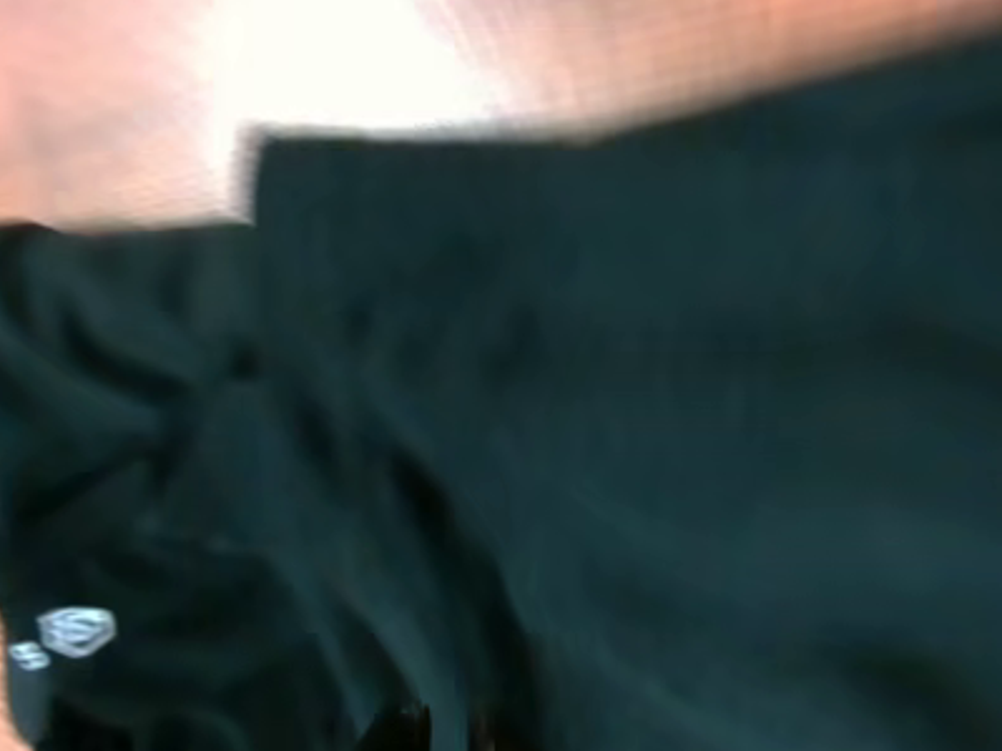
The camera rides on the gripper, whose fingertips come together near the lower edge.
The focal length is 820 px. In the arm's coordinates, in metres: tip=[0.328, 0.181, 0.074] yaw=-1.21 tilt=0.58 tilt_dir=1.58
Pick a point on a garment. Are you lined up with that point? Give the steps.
Garment: at (691, 440)
Spot straight below the gripper: (665, 532)
Gap right in the image ~ 0.003 m
Gap up in the image ~ 0.020 m
Image right, in the arm's axes = (cos(yaw), sin(yaw)) = (cos(-1.21), sin(-1.21)) = (0.353, -0.936)
Image up, in the arm's axes = (-sin(yaw), cos(yaw)) = (0.936, 0.353)
Move = gap right * image right + gap up * image up = 0.003 * (0.353, -0.936) + 0.020 * (0.936, 0.353) = (0.020, 0.004) m
New position = tip + move = (0.328, 0.181) + (0.020, 0.004) = (0.348, 0.185) m
Length of the move = sqrt(0.020**2 + 0.004**2) = 0.02040 m
Lined up (within 0.02 m)? 0.02040 >= 0.02, so no
